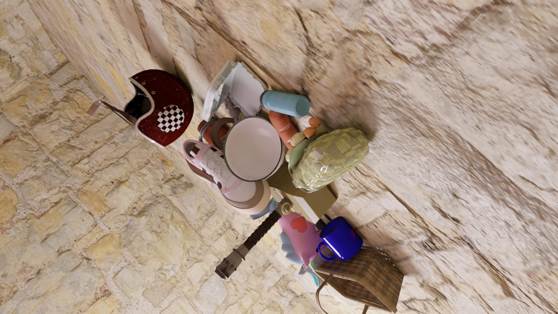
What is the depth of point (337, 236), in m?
1.015
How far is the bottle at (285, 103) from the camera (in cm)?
77.0
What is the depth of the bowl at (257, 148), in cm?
95.3
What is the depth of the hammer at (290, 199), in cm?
98.5
